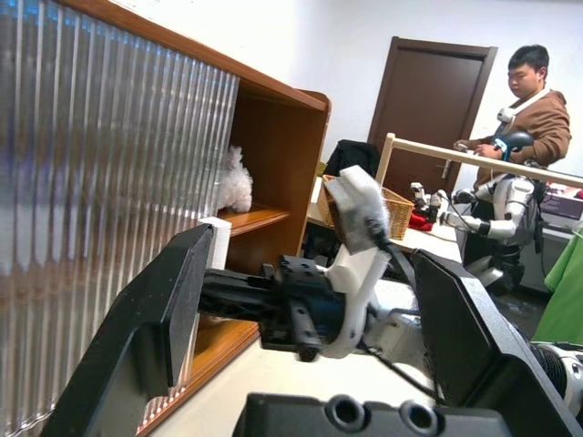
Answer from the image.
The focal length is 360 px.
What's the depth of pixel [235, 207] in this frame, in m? Roughly 0.426 m from the viewpoint.
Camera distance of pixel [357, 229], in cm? 21.3 cm from the camera.
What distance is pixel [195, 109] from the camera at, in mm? Roughly 254 mm from the viewpoint.
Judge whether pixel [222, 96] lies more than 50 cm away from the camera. No
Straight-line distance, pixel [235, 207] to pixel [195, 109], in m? Straight line: 0.183 m.
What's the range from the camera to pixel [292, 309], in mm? Around 214 mm.
